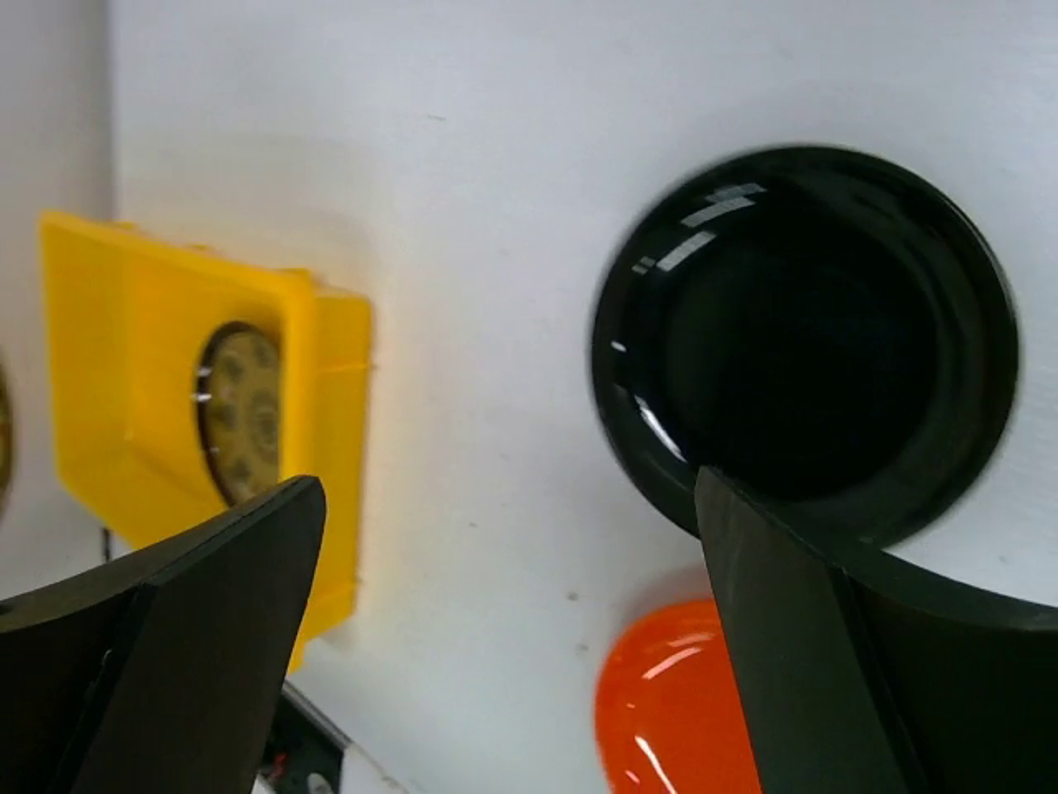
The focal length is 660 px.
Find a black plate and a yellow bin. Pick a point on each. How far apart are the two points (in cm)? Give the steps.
Black plate: pixel (805, 331), depth ≈ 23.0 cm
Yellow bin: pixel (138, 305), depth ≈ 56.5 cm
Offset across the image ≈ 44.5 cm
Depth offset = 56.5 - 23.0 = 33.5 cm
Total distance = √(offset across the image² + depth offset²) = √(44.5² + 33.5²) = 55.7 cm
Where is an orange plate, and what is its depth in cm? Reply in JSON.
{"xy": [670, 727], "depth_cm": 29.4}
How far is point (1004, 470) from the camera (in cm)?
20.8
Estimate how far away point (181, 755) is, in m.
0.089
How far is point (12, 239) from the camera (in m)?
0.559
